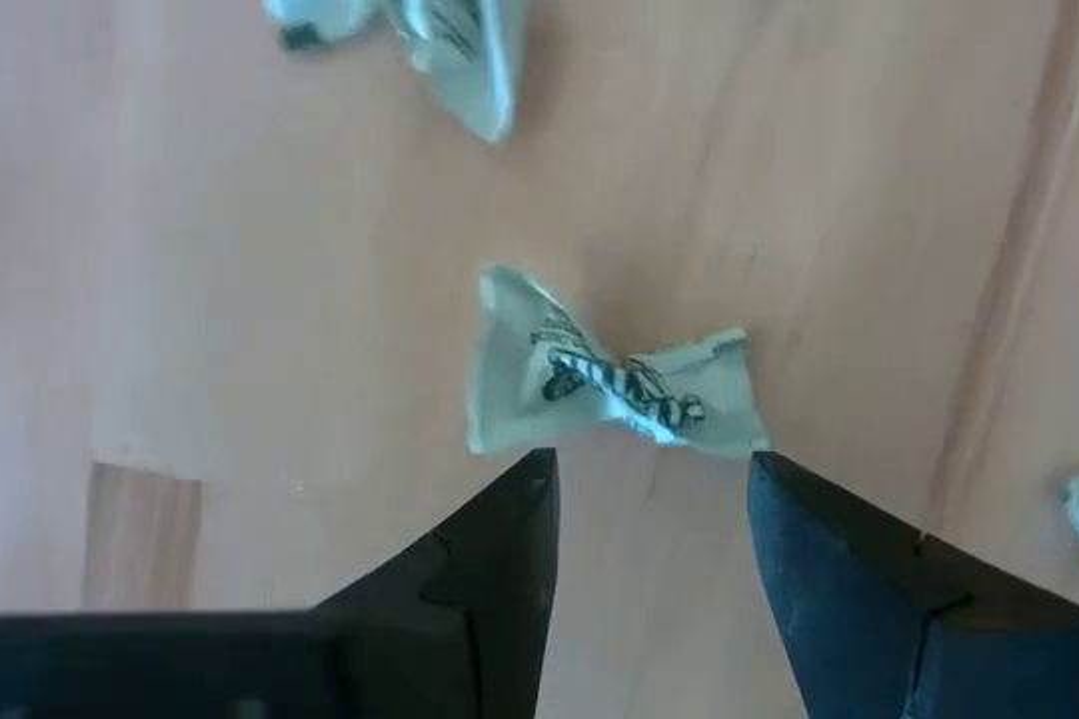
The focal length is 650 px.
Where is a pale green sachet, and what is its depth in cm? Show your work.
Location: (554, 386)
Opposite edges: (475, 359), (744, 363)
Apparent span = √((744 − 475)² + (363 − 359)²) = 269 px
Actual span ≈ 4.8 cm
Depth = focal length × actual span ÷ apparent span = 650 × 4.8 ÷ 269 = 11.6 cm
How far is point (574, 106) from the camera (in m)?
0.111
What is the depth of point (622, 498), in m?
0.125
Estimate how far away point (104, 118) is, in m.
0.112
